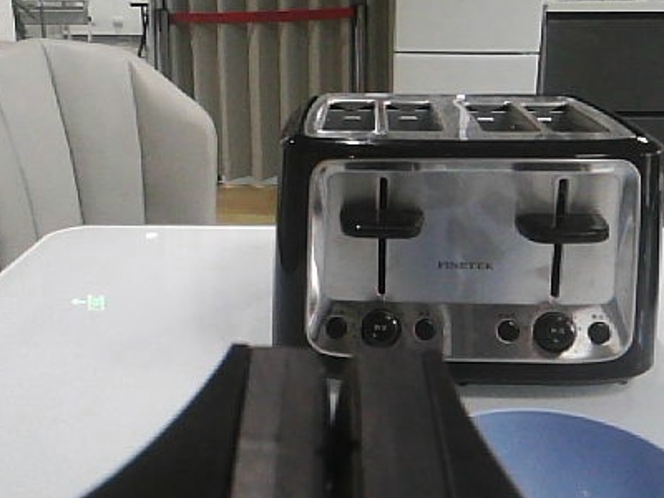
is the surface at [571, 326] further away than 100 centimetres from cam no
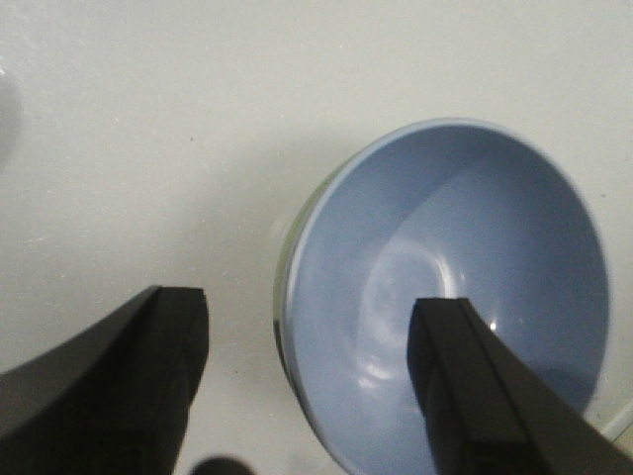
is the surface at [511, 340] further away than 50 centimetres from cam no
